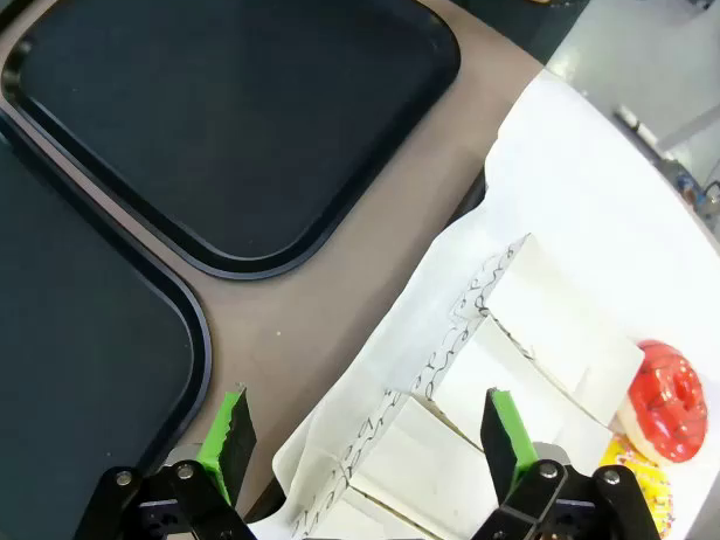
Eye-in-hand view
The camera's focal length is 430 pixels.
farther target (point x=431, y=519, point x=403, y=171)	point x=403, y=171
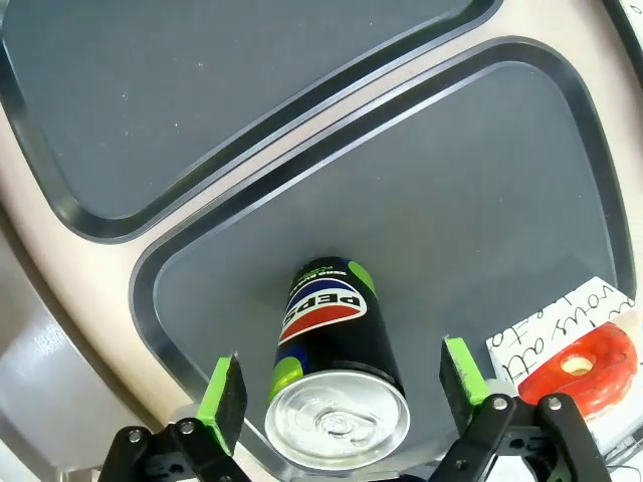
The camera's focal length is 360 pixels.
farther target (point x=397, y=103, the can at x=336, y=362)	point x=397, y=103
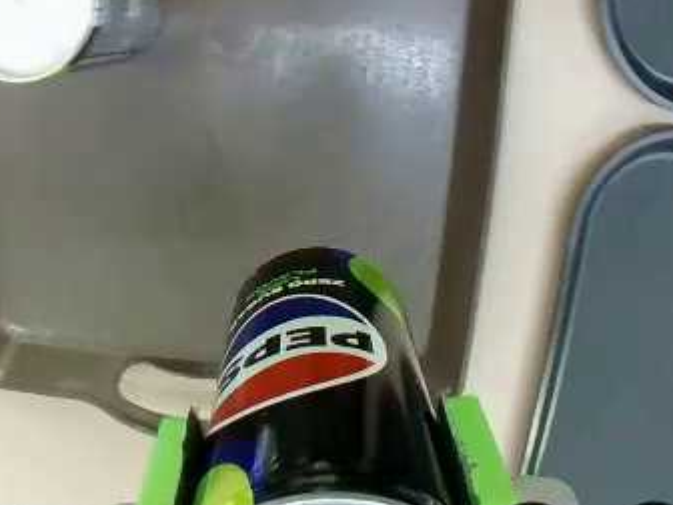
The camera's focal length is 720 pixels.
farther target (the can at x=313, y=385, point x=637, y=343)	point x=637, y=343
